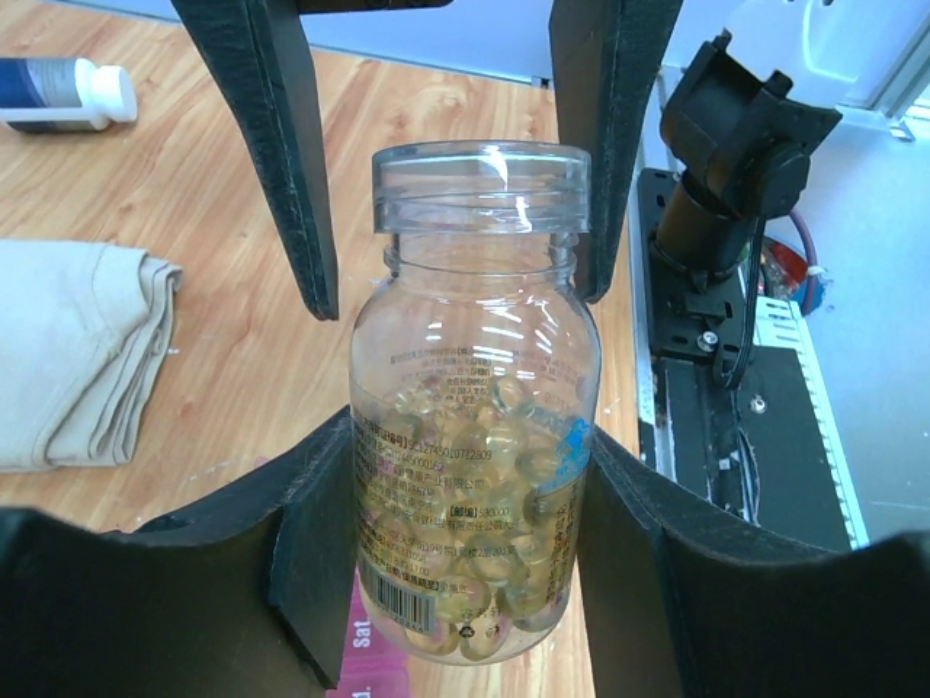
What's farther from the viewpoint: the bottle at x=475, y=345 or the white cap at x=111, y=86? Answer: the white cap
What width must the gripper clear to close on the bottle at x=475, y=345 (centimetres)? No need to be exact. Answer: 5 cm
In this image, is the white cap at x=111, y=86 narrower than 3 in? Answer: yes
